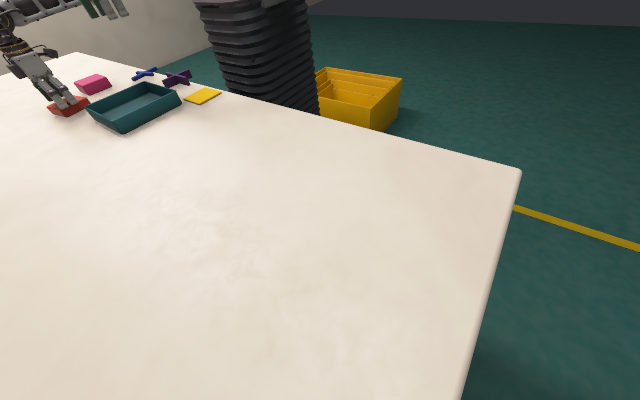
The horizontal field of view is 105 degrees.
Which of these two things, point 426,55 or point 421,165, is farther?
point 426,55

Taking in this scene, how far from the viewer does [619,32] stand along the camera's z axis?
9.190 ft

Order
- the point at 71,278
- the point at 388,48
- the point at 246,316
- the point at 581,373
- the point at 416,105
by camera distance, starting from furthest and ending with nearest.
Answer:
1. the point at 388,48
2. the point at 416,105
3. the point at 581,373
4. the point at 71,278
5. the point at 246,316

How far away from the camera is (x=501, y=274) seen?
1.120m

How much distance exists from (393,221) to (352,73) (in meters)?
1.979

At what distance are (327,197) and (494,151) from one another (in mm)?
1720

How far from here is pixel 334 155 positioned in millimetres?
535

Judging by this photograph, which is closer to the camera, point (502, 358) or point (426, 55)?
point (502, 358)

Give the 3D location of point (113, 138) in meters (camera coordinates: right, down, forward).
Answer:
(-0.571, -0.170, 0.689)

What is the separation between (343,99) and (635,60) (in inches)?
109.19

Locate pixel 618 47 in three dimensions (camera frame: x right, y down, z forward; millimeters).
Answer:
(3054, -1560, 2547)

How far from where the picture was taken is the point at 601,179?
1.424 m

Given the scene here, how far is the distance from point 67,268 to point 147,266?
141 millimetres

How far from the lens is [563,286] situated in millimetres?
1059

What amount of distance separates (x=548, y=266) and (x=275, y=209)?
132.9cm

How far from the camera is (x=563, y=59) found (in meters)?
2.494

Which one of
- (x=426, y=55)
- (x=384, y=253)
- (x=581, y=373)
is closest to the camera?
(x=384, y=253)

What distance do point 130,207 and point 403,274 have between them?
20.37 inches

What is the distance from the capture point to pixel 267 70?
1068mm

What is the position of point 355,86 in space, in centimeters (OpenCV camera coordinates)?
(29.4, -93.9, 206.0)

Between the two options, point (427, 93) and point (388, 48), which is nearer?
point (427, 93)

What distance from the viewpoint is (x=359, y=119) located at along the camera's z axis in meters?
1.710

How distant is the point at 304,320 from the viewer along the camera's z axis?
1.030 ft
